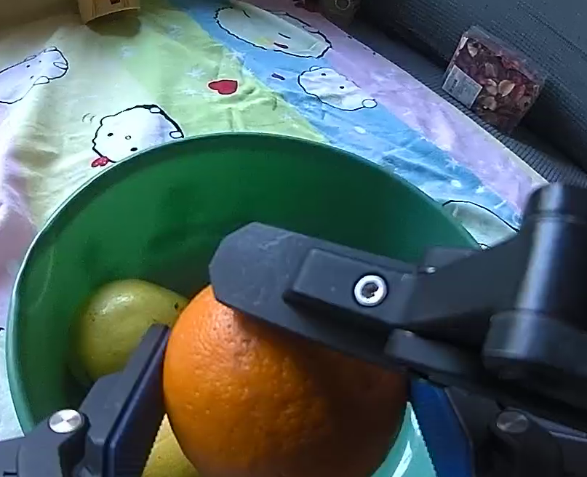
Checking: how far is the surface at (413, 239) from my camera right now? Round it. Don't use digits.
twenty-three centimetres

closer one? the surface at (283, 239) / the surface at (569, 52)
the surface at (283, 239)

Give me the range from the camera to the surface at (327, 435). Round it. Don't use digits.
eight centimetres

